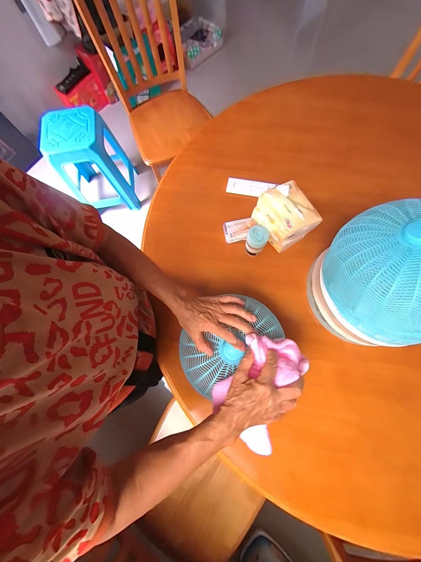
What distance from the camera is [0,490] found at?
0.168 meters

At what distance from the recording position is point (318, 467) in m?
0.419

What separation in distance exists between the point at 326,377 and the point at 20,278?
21.72 inches

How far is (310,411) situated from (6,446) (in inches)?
19.41

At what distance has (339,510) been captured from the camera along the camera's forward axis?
39.6cm

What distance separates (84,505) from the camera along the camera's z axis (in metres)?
0.223

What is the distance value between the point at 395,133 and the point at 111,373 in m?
0.972

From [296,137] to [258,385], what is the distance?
0.680 metres

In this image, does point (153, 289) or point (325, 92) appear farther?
point (325, 92)

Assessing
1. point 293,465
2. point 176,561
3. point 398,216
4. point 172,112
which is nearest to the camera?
point 398,216

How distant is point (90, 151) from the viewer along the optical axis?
1.019 meters

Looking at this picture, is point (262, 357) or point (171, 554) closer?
point (262, 357)

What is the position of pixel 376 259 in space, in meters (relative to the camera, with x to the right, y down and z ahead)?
(0.261, -0.034, 0.326)

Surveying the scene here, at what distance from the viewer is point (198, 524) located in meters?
0.663

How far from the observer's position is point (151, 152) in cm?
101.2

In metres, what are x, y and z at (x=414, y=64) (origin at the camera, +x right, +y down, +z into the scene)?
(0.858, -0.906, 0.867)

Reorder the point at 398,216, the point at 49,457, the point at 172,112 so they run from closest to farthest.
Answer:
the point at 49,457 < the point at 398,216 < the point at 172,112

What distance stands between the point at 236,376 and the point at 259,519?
3.818 ft

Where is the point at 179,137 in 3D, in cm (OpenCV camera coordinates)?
(-15.3, -71.2, 102.4)

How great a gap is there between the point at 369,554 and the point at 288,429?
1.812 ft

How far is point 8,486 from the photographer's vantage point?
6.79 inches

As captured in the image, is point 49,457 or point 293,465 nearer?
point 49,457

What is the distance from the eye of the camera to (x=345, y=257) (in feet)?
1.173
